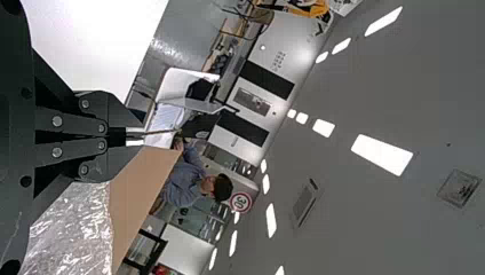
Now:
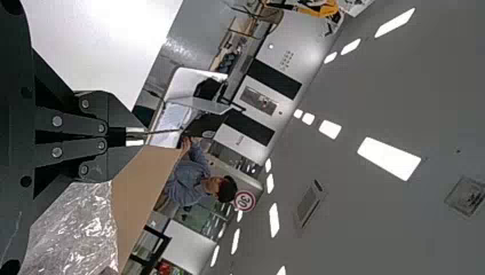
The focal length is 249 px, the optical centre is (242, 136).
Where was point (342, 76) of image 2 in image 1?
[334, 75]
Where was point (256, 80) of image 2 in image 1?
[249, 81]
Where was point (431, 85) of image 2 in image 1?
[421, 81]
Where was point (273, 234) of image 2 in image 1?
[271, 234]
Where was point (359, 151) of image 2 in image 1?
[353, 148]
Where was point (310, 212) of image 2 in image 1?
[306, 211]
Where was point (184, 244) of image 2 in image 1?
[181, 248]
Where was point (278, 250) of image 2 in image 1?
[276, 250]
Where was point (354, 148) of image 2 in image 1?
[347, 145]
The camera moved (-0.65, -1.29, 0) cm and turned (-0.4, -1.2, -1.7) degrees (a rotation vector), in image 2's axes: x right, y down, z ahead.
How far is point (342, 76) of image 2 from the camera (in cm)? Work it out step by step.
Same point in image 1: (334, 75)
Lens distortion: small
With the camera's turn undone = (334, 75) rotated by (0.4, 1.2, 1.7) degrees = (342, 76)
Shift in x = 342 - 342 = 0 px, too small to triangulate
Depth by eye ≈ 644.7 cm
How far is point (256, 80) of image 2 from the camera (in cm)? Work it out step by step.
Same point in image 1: (249, 81)
Lens distortion: small
With the camera's turn undone = (249, 81) rotated by (0.4, 1.2, 1.7) degrees = (256, 79)
Shift in y = 79 - 80 = -1 px, too small to triangulate
Depth by eye ≈ 1031.7 cm
